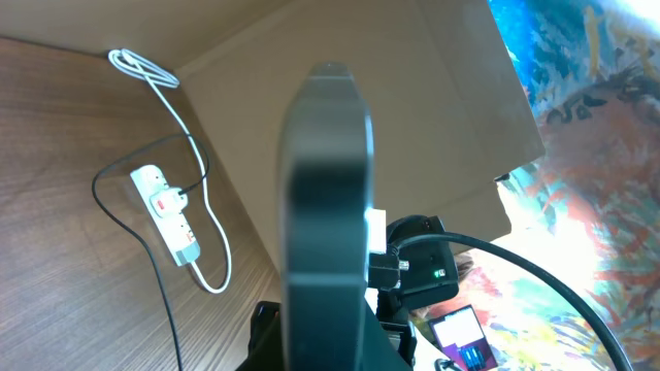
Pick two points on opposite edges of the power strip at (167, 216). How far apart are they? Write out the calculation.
Physical span ≈ 20.1 cm
Edges: (143, 167), (190, 262)
Span in the image = √((190 - 143)² + (262 - 167)²) = 106 px
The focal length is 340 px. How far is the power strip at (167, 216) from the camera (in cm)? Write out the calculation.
Distance = focal length × physical span / span in the image = 340 × 20.1 / 106 = 64.5 cm
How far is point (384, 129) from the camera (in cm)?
84.1
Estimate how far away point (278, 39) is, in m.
0.844
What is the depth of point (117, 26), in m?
0.615
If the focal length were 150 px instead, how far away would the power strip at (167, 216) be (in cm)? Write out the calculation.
Distance = focal length × physical span / span in the image = 150 × 20.1 / 106 = 28.4 cm
